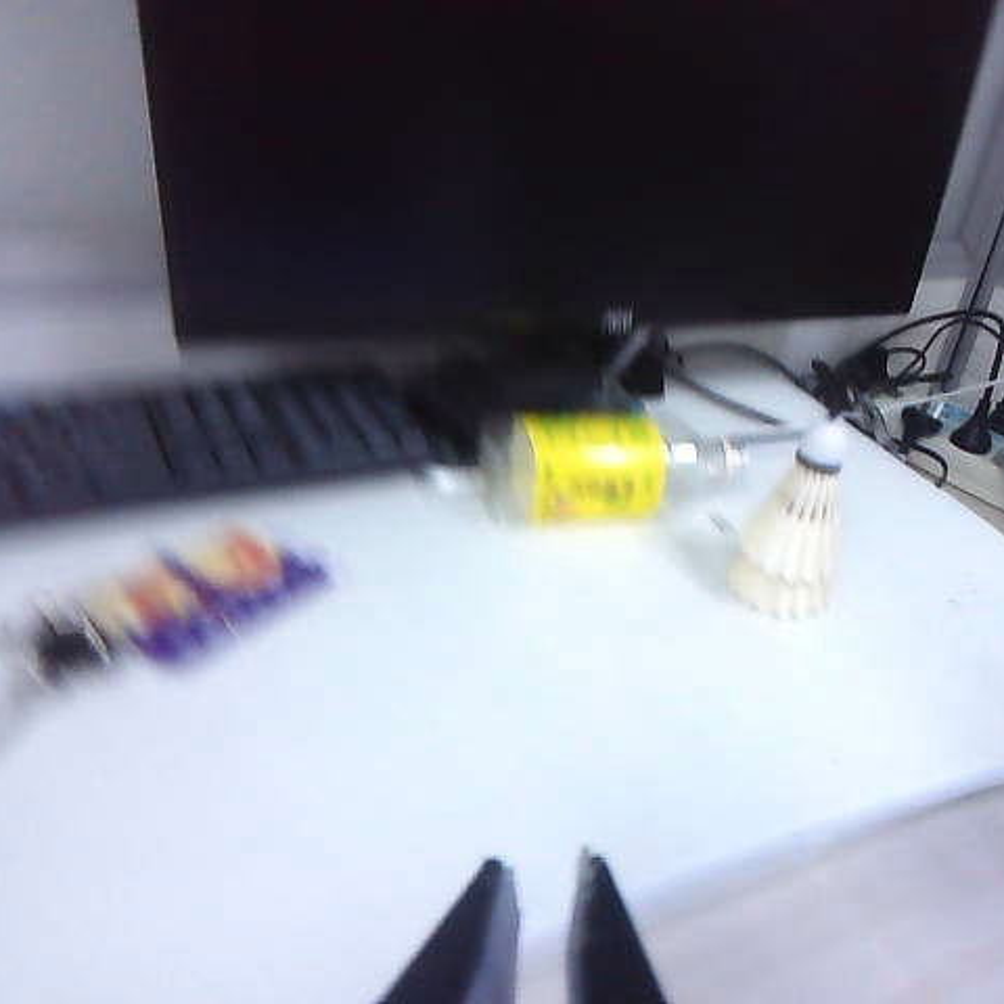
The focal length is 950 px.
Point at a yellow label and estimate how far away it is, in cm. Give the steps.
Position in the image: (599, 461)
Edges: (536, 467), (665, 463)
Size in pixels = √((665 − 536)² + (467 − 463)²) = 129 px
Real size ≈ 8.2 cm
Depth = focal length × real size / size in pixels = 950 × 8.2 / 129 = 60.4 cm
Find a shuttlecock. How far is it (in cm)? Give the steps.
Position in the image: (781, 576)
Edges: (775, 614), (804, 437)
Size in pixels = √((804 − 775)² + (614 − 437)²) = 179 px
Real size ≈ 10.4 cm
Depth = focal length × real size / size in pixels = 950 × 10.4 / 179 = 55.2 cm
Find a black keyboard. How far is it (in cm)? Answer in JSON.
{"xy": [70, 454], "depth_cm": 51.8}
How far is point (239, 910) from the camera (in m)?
0.340
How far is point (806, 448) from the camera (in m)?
0.513
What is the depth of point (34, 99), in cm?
52.6
